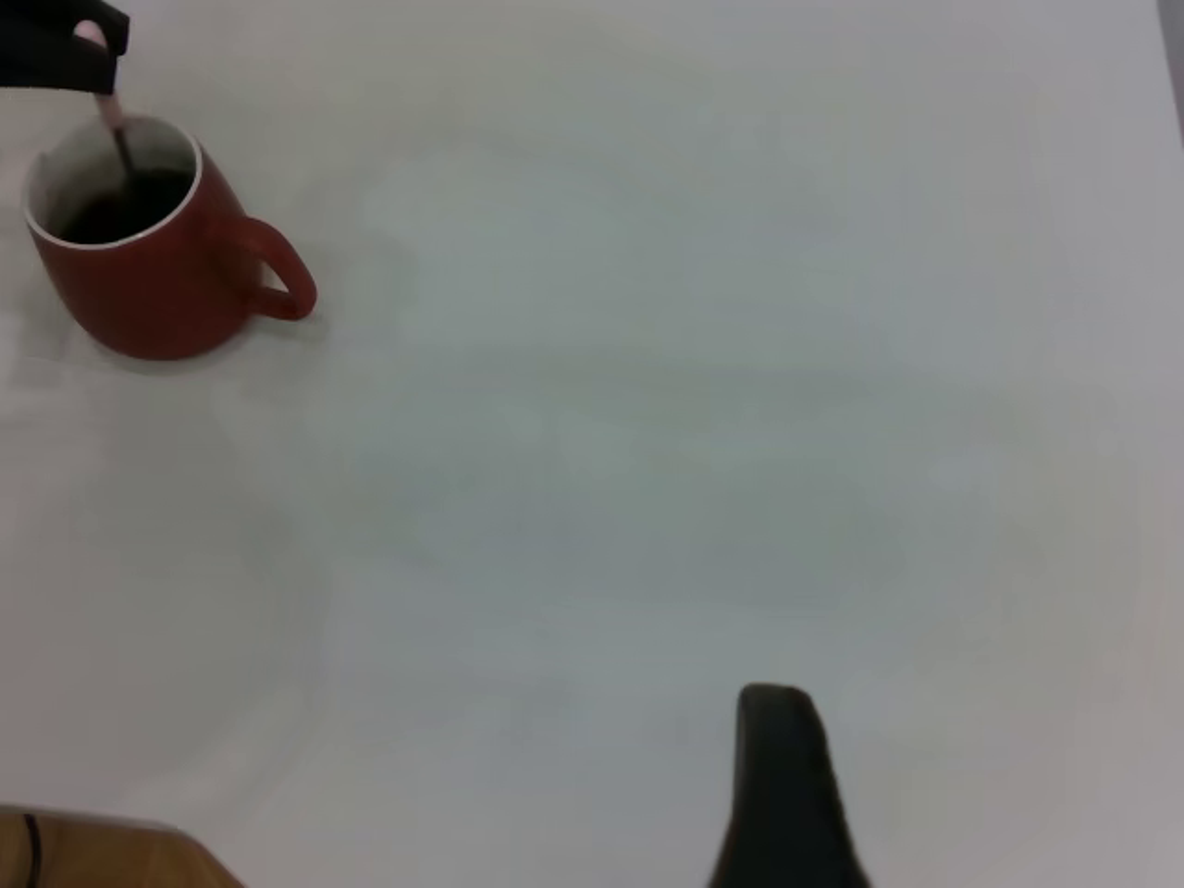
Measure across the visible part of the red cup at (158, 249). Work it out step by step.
Actual size ≈ 10.1 cm
Opposite edges: (79, 323), (228, 185)
Size in the image = √((228 − 79)² + (323 − 185)²) = 203 px
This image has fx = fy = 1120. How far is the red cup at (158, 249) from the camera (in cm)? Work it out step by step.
Distance from the camera = focal length × actual size ÷ size in the image = 1120 × 10.1 ÷ 203 = 55.7 cm
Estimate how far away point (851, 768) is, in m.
0.469
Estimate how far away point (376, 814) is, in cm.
45.8
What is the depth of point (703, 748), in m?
0.472
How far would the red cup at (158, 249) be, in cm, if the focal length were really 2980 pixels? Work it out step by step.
Distance from the camera = focal length × actual size ÷ size in the image = 2980 × 10.1 ÷ 203 = 148.3 cm
